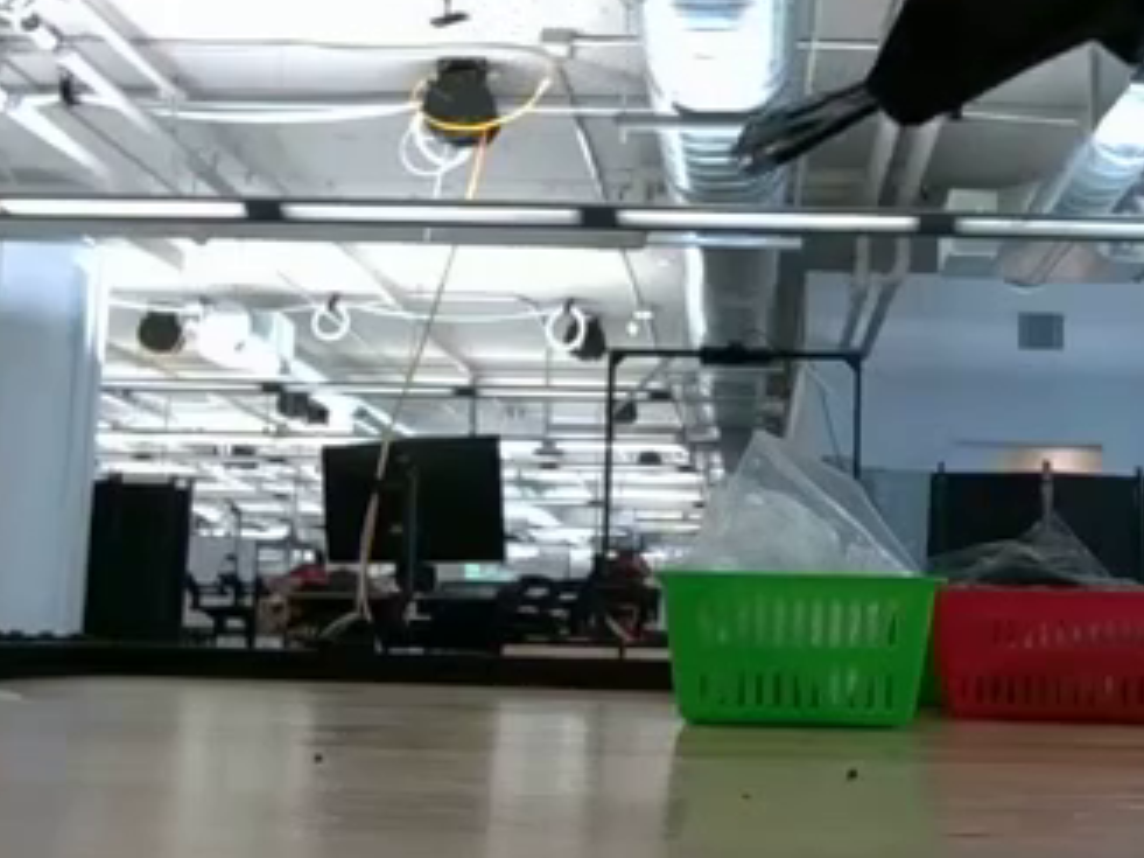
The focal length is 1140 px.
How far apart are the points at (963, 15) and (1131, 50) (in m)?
0.098
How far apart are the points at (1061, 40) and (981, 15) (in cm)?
4.2
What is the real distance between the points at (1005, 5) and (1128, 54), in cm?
10.0
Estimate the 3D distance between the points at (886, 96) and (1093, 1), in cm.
6.6
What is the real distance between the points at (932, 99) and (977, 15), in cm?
3.0
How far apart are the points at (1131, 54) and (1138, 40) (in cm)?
1.1
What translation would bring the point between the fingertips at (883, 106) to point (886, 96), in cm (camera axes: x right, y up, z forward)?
0.0, 0.0, -0.9
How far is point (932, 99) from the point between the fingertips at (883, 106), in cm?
1.5
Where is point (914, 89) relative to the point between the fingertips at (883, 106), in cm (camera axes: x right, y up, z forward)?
0.7, 0.0, -1.3
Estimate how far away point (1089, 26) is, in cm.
34.3
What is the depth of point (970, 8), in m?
0.316
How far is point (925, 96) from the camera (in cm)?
34.1
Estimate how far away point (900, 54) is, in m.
0.328
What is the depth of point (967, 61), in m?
0.326
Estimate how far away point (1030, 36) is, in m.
0.335
